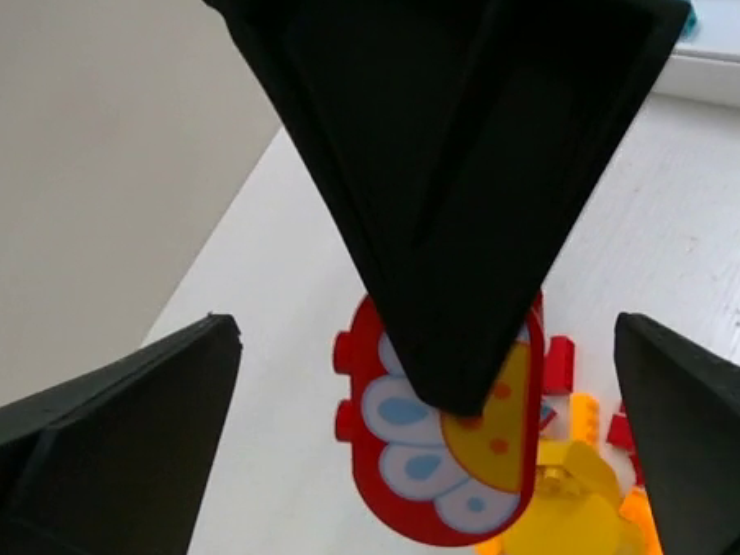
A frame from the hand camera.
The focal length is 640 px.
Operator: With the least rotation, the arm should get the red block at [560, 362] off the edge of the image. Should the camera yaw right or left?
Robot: left
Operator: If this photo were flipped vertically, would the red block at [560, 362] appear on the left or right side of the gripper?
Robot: right
